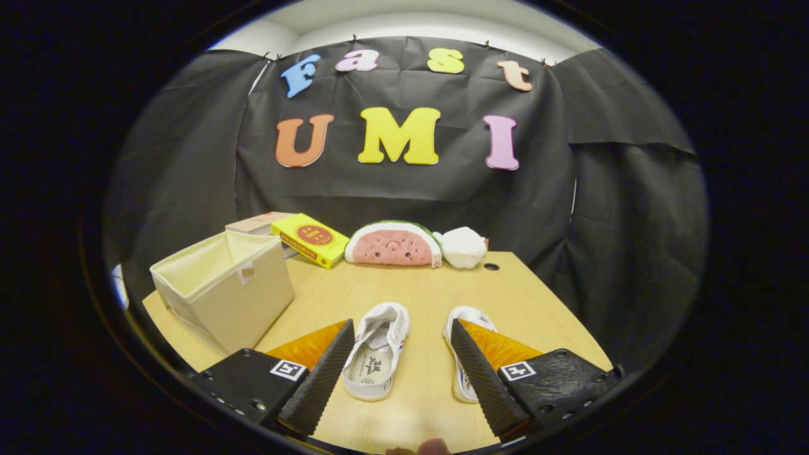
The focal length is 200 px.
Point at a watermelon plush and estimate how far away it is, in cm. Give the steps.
Pixel: (392, 244)
Edge pixels: (350, 241), (440, 246)
Size in the image = √((440 − 350)² + (246 − 241)²) = 90 px
True size ≈ 27.3 cm
Depth = focal length × true size / size in the image = 200 × 27.3 / 90 = 60.7 cm
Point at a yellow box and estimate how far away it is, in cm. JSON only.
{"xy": [311, 240], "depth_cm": 60.5}
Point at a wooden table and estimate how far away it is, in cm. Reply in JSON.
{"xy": [416, 284], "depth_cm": 52.0}
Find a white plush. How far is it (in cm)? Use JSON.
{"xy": [464, 248], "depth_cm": 59.4}
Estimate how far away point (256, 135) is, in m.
0.75
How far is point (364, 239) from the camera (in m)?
0.59
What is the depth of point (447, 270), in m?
0.61
